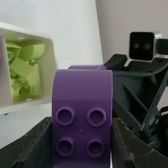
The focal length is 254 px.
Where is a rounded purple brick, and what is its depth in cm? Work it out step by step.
Position in the image: (82, 114)
Endpoints: (52, 121), (111, 121)
Size in pixels = 111 - 52 = 59 px
Real size ≈ 3.2 cm
Distance from the camera = focal length * real size / size in pixels = 254 * 3.2 / 59 = 13.8 cm
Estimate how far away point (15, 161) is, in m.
0.08
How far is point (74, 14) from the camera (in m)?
0.63
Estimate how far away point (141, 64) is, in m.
0.33
